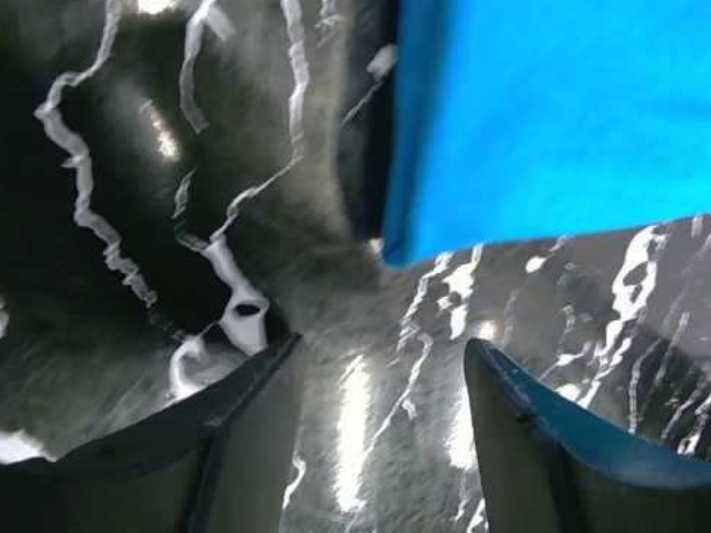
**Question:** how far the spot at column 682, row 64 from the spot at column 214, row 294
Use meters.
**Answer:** Looks like 0.135 meters.

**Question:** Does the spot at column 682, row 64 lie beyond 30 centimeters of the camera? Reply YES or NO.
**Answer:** NO

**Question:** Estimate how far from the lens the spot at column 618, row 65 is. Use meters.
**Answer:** About 0.139 meters from the camera.

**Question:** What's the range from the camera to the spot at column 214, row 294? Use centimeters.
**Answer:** The camera is 13.5 centimeters from the spot at column 214, row 294.

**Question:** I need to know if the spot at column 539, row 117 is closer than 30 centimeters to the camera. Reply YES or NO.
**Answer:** YES

